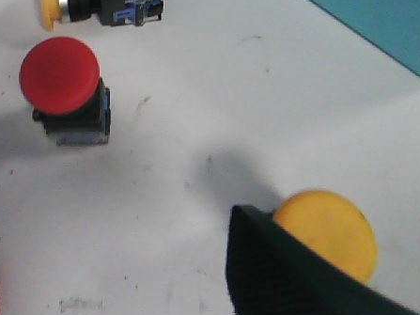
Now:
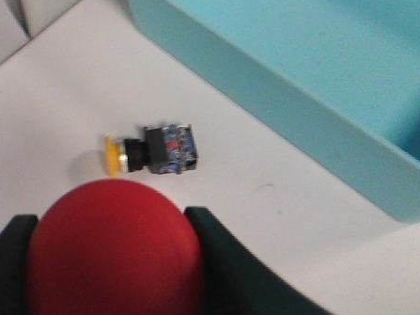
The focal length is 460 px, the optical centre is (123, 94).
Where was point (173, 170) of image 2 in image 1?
[131, 20]
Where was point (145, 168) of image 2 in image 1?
[93, 17]
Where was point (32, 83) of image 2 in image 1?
out of view
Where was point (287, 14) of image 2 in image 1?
out of view
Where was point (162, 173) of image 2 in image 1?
[115, 24]
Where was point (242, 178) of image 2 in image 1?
[222, 30]
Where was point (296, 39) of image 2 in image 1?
out of view
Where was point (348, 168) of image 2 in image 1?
[365, 2]
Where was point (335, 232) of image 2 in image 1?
[341, 94]
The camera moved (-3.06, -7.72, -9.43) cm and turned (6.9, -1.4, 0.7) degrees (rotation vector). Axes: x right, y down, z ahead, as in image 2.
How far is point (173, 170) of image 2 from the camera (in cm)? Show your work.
Same point in image 1: (131, 20)
Lens distortion: small
With the camera's turn undone = (131, 20) rotated by (-6.9, 1.4, -0.7) degrees = (142, 76)
Parallax in y = 76 - 170 = -94 px
Pixels from centre = 76 - 94 = -18 px
Depth = (focal length · move down - pixels from centre · move ahead) / parallax = (460 · (-7.72) - (-18) · (-9.43)) / (-94) = (-3551.2 - 169.74) / (-94) = -3720.94 / (-94) = 39.6 cm
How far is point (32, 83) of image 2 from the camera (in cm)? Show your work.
Same point in image 1: out of view, so can't triangulate
Depth ≈ 45.7 cm
